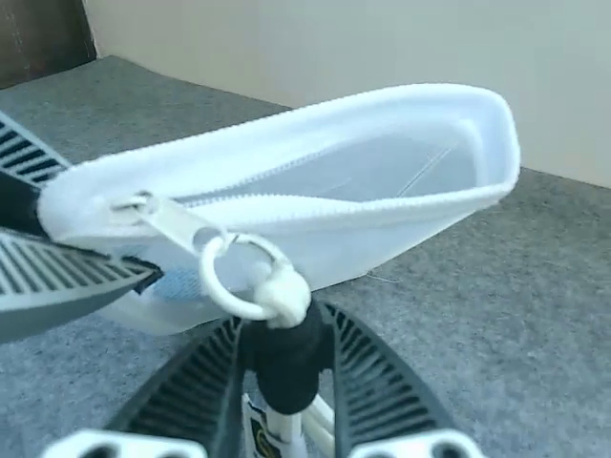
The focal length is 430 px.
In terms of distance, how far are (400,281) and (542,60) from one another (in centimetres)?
27.1

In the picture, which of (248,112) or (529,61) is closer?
(529,61)

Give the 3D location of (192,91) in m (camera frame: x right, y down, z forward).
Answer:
(-0.167, -0.185, 0.578)

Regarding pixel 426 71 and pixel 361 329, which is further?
pixel 426 71

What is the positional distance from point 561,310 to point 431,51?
11.54 inches

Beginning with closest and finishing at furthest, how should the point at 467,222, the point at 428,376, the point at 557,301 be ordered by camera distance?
1. the point at 428,376
2. the point at 557,301
3. the point at 467,222

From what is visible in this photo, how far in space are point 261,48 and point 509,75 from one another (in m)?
0.296

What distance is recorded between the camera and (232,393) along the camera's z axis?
95mm

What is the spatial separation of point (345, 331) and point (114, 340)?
203 mm

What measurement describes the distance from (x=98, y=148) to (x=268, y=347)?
1.350 ft

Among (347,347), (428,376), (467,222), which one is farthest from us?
(467,222)

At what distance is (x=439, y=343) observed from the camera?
0.269 meters

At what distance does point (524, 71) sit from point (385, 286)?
275 millimetres

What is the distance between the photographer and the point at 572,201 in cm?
40.0

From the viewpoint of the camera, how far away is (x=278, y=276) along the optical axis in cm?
11.6

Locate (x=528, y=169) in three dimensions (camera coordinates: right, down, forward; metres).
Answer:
(0.217, -0.062, 0.443)

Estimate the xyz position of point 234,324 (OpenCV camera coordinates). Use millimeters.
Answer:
(-22, 26, 117)

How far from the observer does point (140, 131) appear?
0.479m

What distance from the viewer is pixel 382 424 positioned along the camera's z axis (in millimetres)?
81

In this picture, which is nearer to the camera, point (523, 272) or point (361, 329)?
point (361, 329)

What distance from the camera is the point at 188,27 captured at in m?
0.587

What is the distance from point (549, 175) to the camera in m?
0.437

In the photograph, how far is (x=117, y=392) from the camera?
0.237 m
